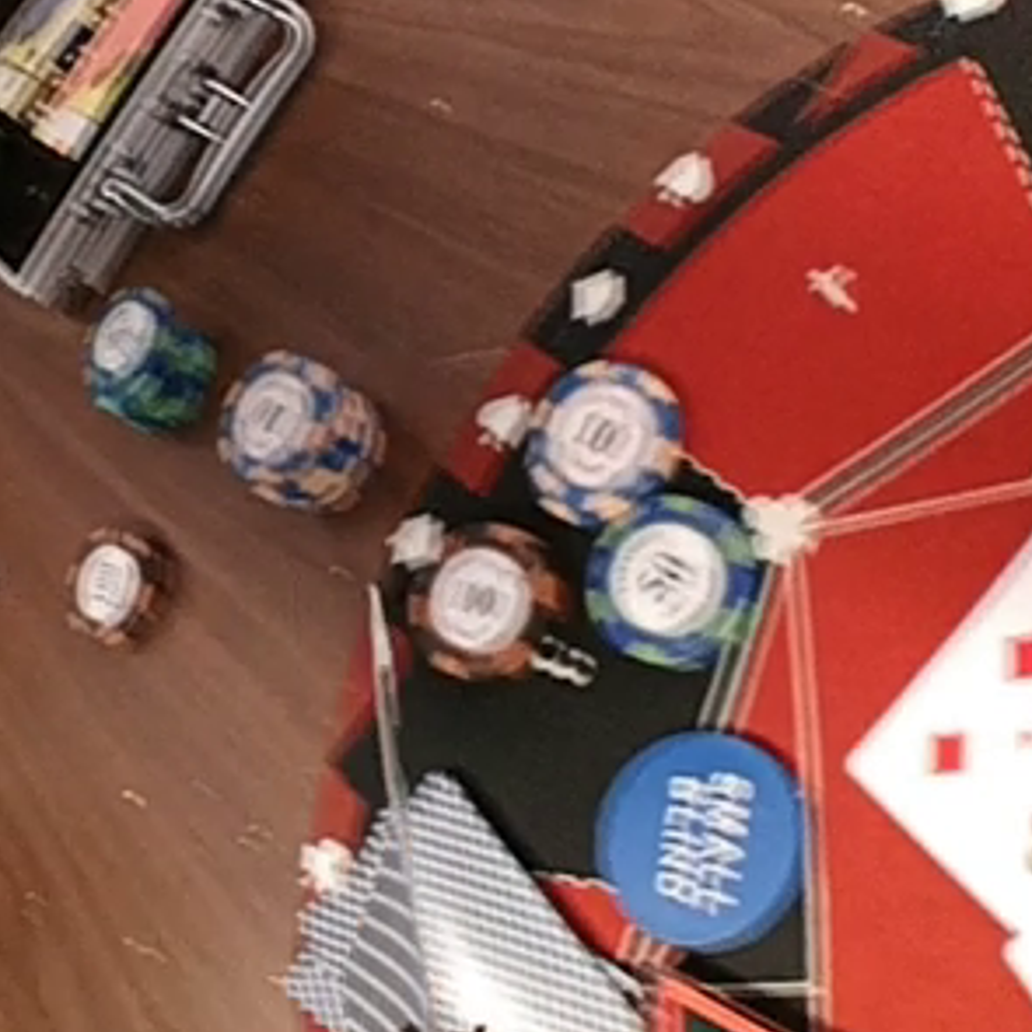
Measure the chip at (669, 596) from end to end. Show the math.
Physical size: about 3.9 cm
Opposite edges: (648, 662), (701, 503)
Size in pixels = sqrt((701 - 648)^2 + (662 - 503)^2) = 168 px
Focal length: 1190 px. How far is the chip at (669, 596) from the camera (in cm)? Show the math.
Distance from the camera = focal length * physical size / size in pixels = 1190 * 3.9 / 168 = 27.6 cm
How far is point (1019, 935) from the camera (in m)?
0.204
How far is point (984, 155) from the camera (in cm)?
26.5
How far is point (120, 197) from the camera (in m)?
0.447
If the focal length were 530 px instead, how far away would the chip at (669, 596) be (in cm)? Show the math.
Distance from the camera = focal length * physical size / size in pixels = 530 * 3.9 / 168 = 12.3 cm
